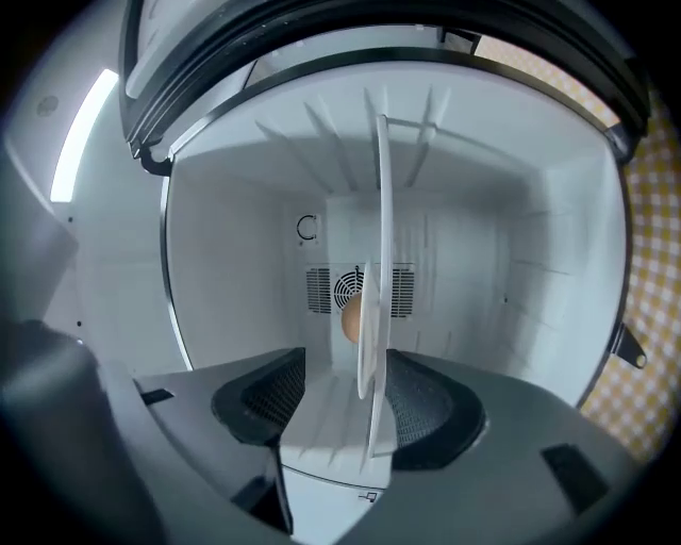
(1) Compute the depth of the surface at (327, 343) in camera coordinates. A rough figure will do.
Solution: 0.31 m.
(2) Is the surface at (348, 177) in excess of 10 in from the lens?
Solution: No.
